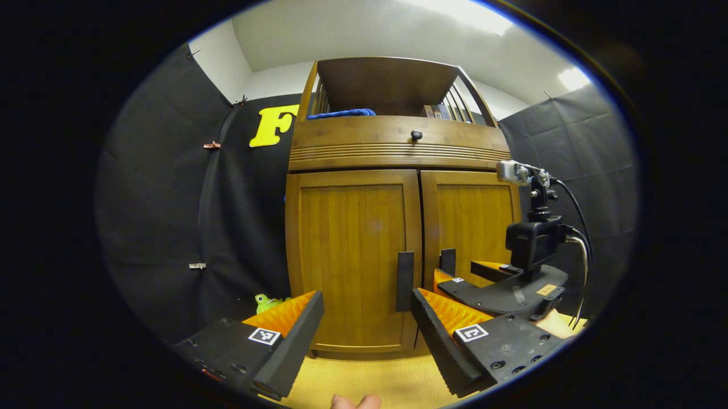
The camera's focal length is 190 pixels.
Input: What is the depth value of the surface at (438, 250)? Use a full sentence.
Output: The surface at (438, 250) sits 35.2 centimetres from the camera.
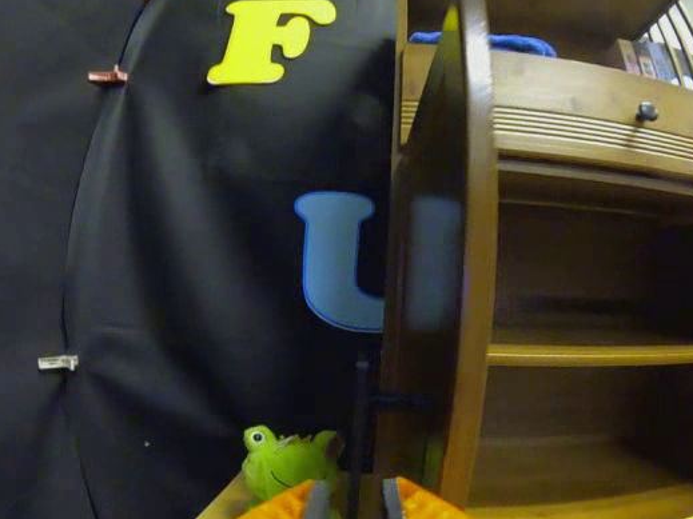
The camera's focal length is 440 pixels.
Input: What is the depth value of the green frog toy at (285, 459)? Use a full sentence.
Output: The green frog toy at (285, 459) sits 50.8 centimetres from the camera.
